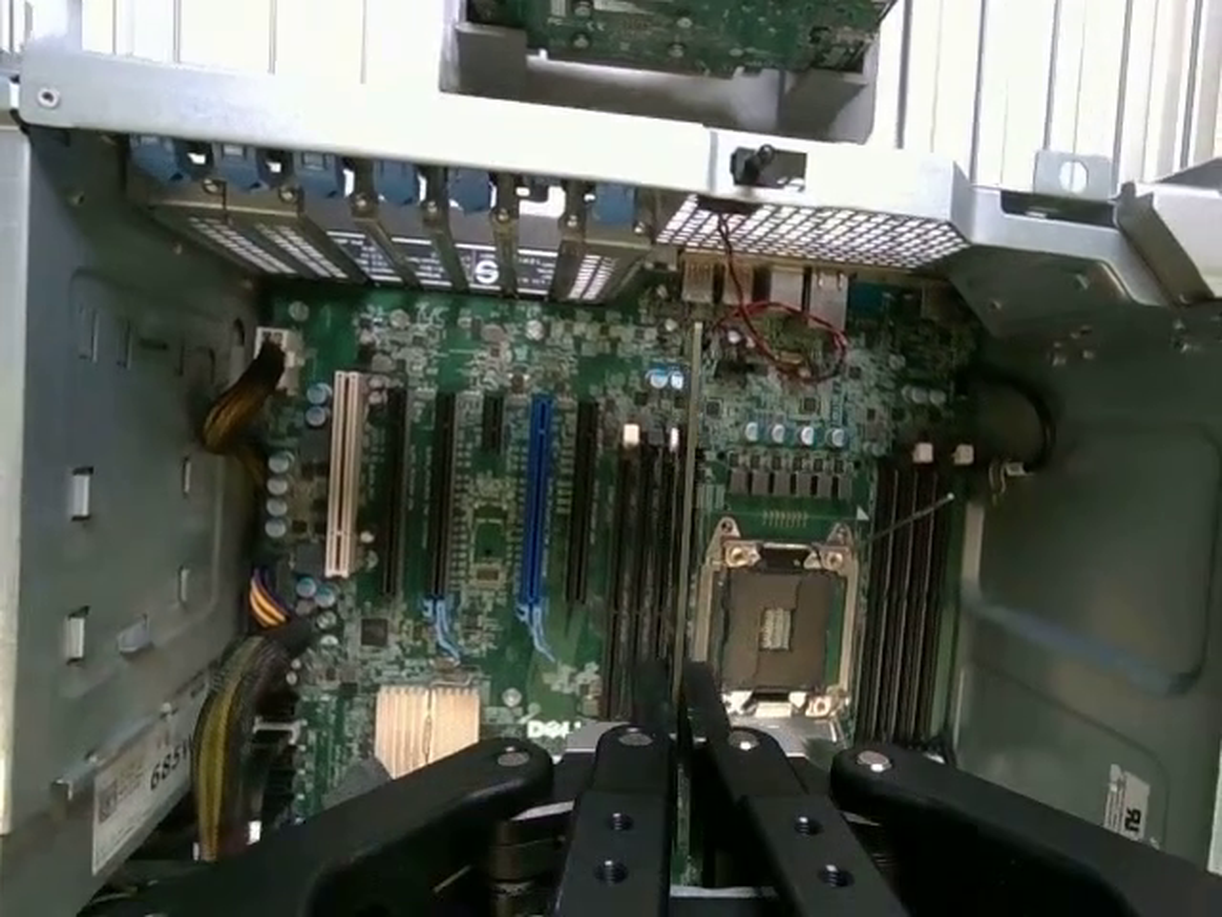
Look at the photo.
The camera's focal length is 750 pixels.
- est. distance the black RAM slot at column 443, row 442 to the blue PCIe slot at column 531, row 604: 80 mm.
